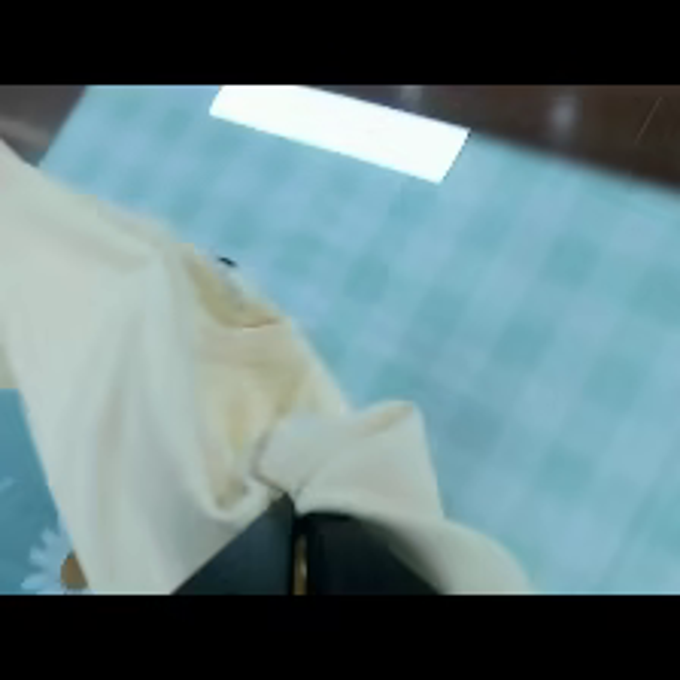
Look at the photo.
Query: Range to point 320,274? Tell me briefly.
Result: It's about 66.7 centimeters away.
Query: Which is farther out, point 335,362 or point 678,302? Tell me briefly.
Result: The more distant is point 335,362.
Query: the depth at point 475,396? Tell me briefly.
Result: It's roughly 58.2 centimeters from the lens.
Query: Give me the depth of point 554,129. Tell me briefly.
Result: It's roughly 64.4 centimeters from the lens.
